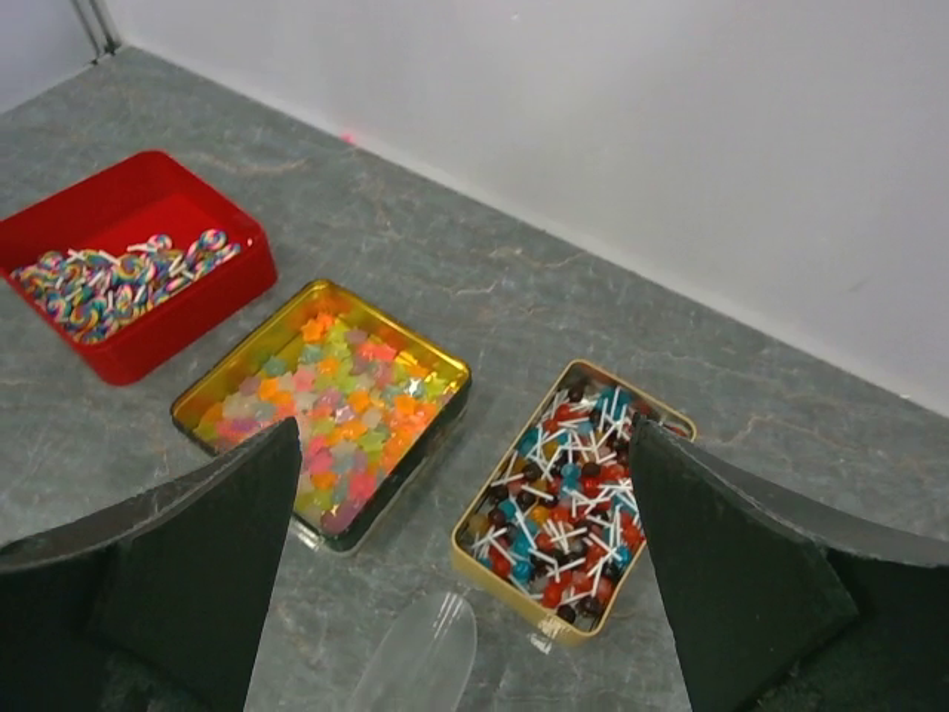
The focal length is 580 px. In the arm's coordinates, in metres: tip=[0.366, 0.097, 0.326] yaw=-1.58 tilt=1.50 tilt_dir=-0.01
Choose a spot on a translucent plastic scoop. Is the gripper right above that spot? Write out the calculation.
Translucent plastic scoop: at (420, 666)
Where the gripper would land: (429, 654)
Offset right in the image ~ -0.006 m
Offset up in the image ~ -0.007 m
Image right, in the arm's axes = (cos(yaw), sin(yaw)) = (cos(-1.58), sin(-1.58)) = (-0.009, -1.000)
Image up, in the arm's axes = (-sin(yaw), cos(yaw)) = (1.000, -0.009)
Move = offset right * image right + offset up * image up = -0.006 * (-0.009, -1.000) + (-0.007) * (1.000, -0.009) = (-0.007, 0.006) m
New position = tip + move = (0.366, 0.097) + (-0.007, 0.006) = (0.359, 0.103) m
Length of the move = sqrt((-0.007)**2 + 0.006**2) = 0.009 m
Lined up (within 0.02 m)? 0.009 < 0.02, so yes
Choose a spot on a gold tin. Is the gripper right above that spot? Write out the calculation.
Gold tin: at (466, 564)
Where the gripper would land: (429, 654)
Offset right in the image ~ 0.023 m
Offset up in the image ~ 0.052 m
Image right, in the arm's axes = (cos(yaw), sin(yaw)) = (cos(-1.58), sin(-1.58)) = (-0.009, -1.000)
Image up, in the arm's axes = (-sin(yaw), cos(yaw)) = (1.000, -0.009)
Move = offset right * image right + offset up * image up = 0.023 * (-0.009, -1.000) + 0.052 * (1.000, -0.009) = (0.052, -0.023) m
New position = tip + move = (0.366, 0.097) + (0.052, -0.023) = (0.418, 0.074) m
Length of the move = sqrt(0.052**2 + (-0.023)**2) = 0.057 m
Lined up (within 0.02 m)? 0.057 >= 0.02, so no
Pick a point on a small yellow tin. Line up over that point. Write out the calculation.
Small yellow tin: at (374, 393)
Where the gripper would land: (429, 654)
Offset right in the image ~ -0.055 m
Offset up in the image ~ 0.198 m
Image right, in the arm's axes = (cos(yaw), sin(yaw)) = (cos(-1.58), sin(-1.58)) = (-0.009, -1.000)
Image up, in the arm's axes = (-sin(yaw), cos(yaw)) = (1.000, -0.009)
Move = offset right * image right + offset up * image up = -0.055 * (-0.009, -1.000) + 0.198 * (1.000, -0.009) = (0.198, 0.053) m
New position = tip + move = (0.366, 0.097) + (0.198, 0.053) = (0.564, 0.150) m
Length of the move = sqrt(0.198**2 + 0.053**2) = 0.205 m
Lined up already (within 0.02 m)? 0.205 >= 0.02, so no
